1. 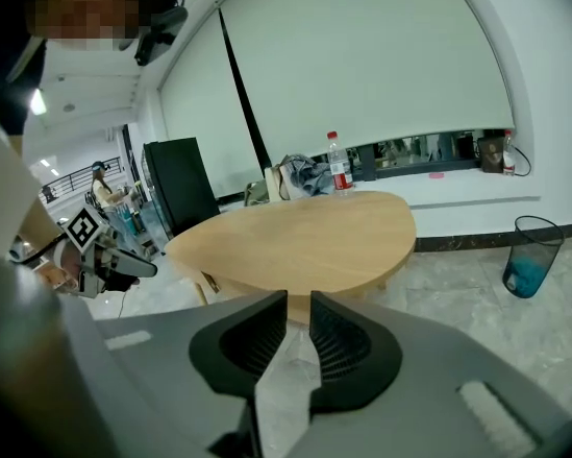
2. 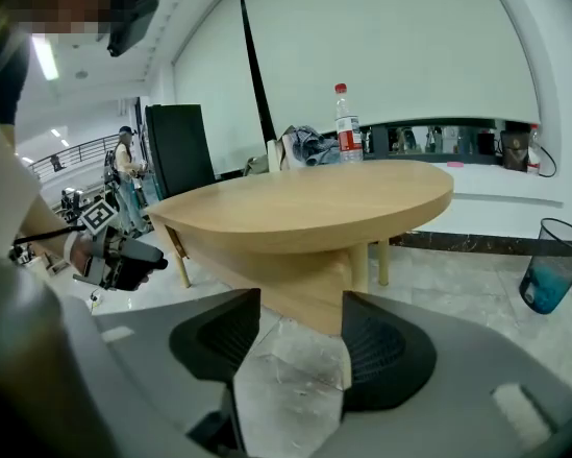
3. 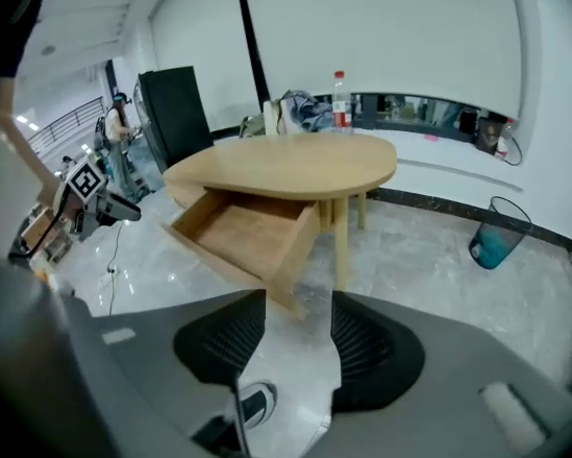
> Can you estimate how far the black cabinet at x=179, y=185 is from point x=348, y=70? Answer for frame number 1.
Approx. 1.296 metres.
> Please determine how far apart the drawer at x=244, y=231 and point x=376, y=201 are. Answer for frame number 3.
Approx. 0.842 metres.
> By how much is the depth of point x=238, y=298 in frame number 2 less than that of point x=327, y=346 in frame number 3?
0.336 metres.
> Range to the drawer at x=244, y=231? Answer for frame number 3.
Approx. 0.376 metres.
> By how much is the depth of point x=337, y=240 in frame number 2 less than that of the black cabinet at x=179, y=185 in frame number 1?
0.875 metres.
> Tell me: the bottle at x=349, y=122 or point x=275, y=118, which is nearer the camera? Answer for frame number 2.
The bottle at x=349, y=122.
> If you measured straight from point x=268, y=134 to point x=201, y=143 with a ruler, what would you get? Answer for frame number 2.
Approx. 0.525 metres.
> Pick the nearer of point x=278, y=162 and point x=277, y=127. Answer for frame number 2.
Point x=278, y=162.
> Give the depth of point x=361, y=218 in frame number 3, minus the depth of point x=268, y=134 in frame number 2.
-0.442 metres.
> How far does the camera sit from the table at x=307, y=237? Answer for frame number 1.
Approx. 0.334 metres.
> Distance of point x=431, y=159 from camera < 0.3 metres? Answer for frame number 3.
No.
